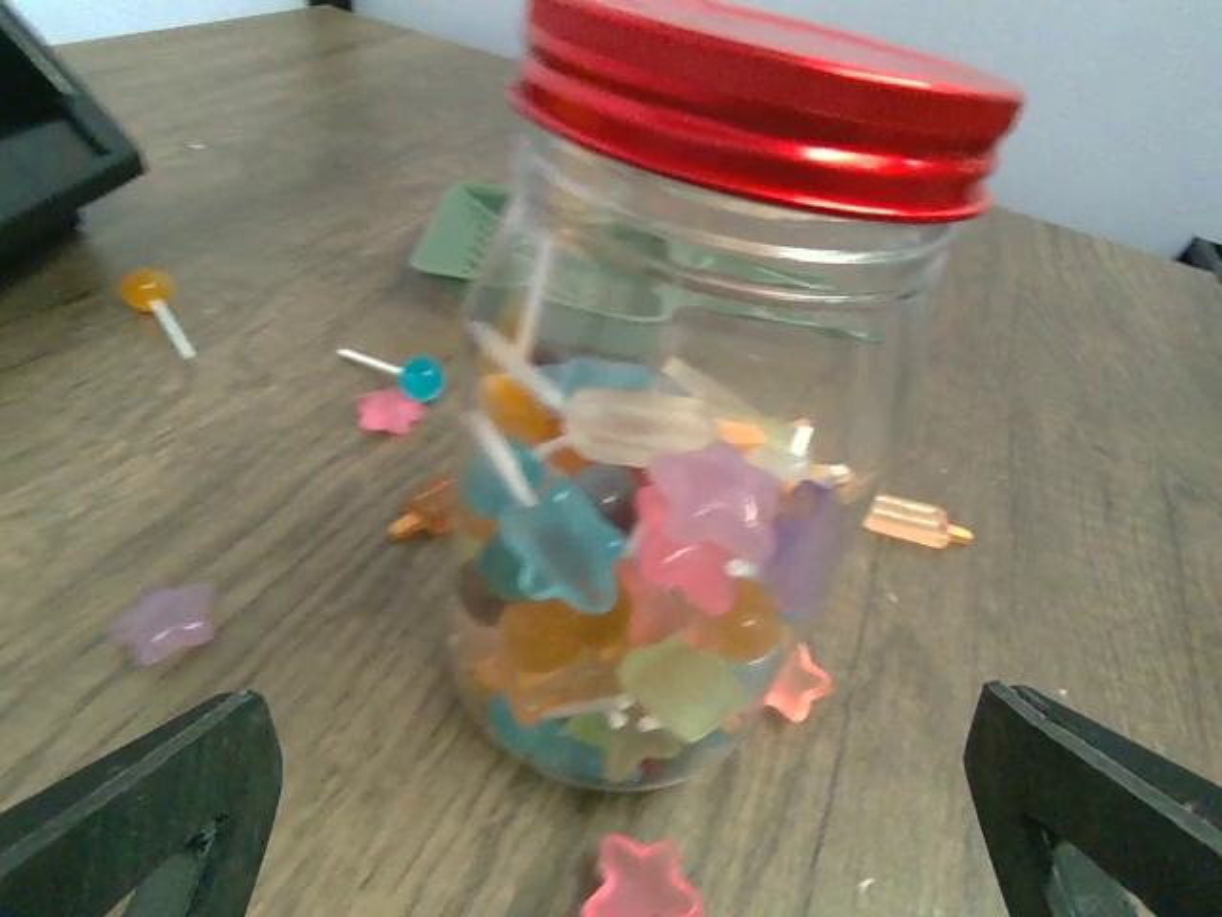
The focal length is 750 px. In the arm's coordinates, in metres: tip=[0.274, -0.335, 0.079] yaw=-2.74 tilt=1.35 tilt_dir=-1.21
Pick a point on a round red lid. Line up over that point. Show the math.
Round red lid: pixel (718, 96)
Where the gripper would land: below the image
Gap right in the image ~ -0.003 m
Gap up in the image ~ 0.023 m
Image right, in the arm's axes = (cos(yaw), sin(yaw)) = (cos(-2.74), sin(-2.74)) = (-0.920, -0.391)
Image up, in the arm's axes = (-sin(yaw), cos(yaw)) = (0.391, -0.920)
Move = gap right * image right + gap up * image up = -0.003 * (-0.920, -0.391) + 0.023 * (0.391, -0.920) = (0.012, -0.020) m
Goal = tip + move = (0.274, -0.335) + (0.012, -0.020) = (0.286, -0.355) m
Distance to move = sqrt(0.012**2 + (-0.020)**2) = 0.023 m
Lined up before moving (within 0.02 m)? 0.023 >= 0.02, so no
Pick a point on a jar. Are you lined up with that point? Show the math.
Jar: pixel (745, 186)
Where the gripper would land: below the image
Gap right in the image ~ 0.001 m
Gap up in the image ~ 0.021 m
Image right, in the arm's axes = (cos(yaw), sin(yaw)) = (cos(-2.74), sin(-2.74)) = (-0.920, -0.391)
Image up, in the arm's axes = (-sin(yaw), cos(yaw)) = (0.391, -0.920)
Move = gap right * image right + gap up * image up = 0.001 * (-0.920, -0.391) + 0.021 * (0.391, -0.920) = (0.007, -0.020) m
Goal = tip + move = (0.274, -0.335) + (0.007, -0.020) = (0.281, -0.355) m
Distance to move = sqrt(0.007**2 + (-0.020)**2) = 0.021 m
Lined up (within 0.02 m)? 0.021 >= 0.02, so no
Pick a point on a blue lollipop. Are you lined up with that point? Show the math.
Blue lollipop: pixel (422, 377)
Where the gripper would land: below the image
Gap right in the image ~ -0.057 m
Gap up in the image ~ 0.152 m
Image right, in the arm's axes = (cos(yaw), sin(yaw)) = (cos(-2.74), sin(-2.74)) = (-0.920, -0.391)
Image up, in the arm's axes = (-sin(yaw), cos(yaw)) = (0.391, -0.920)
Move = gap right * image right + gap up * image up = -0.057 * (-0.920, -0.391) + 0.152 * (0.391, -0.920) = (0.112, -0.118) m
Goal = tip + move = (0.274, -0.335) + (0.112, -0.118) = (0.386, -0.453) m
Distance to move = sqrt(0.112**2 + (-0.118)**2) = 0.163 m
Lined up (within 0.02 m)? 0.163 >= 0.02, so no
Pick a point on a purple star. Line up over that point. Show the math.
Purple star: pixel (167, 621)
Where the gripper would land: below the image
Gap right in the image ~ -0.092 m
Gap up in the image ~ 0.053 m
Image right, in the arm's axes = (cos(yaw), sin(yaw)) = (cos(-2.74), sin(-2.74)) = (-0.920, -0.391)
Image up, in the arm's axes = (-sin(yaw), cos(yaw)) = (0.391, -0.920)
Move = gap right * image right + gap up * image up = -0.092 * (-0.920, -0.391) + 0.053 * (0.391, -0.920) = (0.105, -0.013) m
Goal = tip + move = (0.274, -0.335) + (0.105, -0.013) = (0.379, -0.348) m
Distance to move = sqrt(0.105**2 + (-0.013)**2) = 0.106 m
Lined up before moving (within 0.02 m)? 0.106 >= 0.02, so no
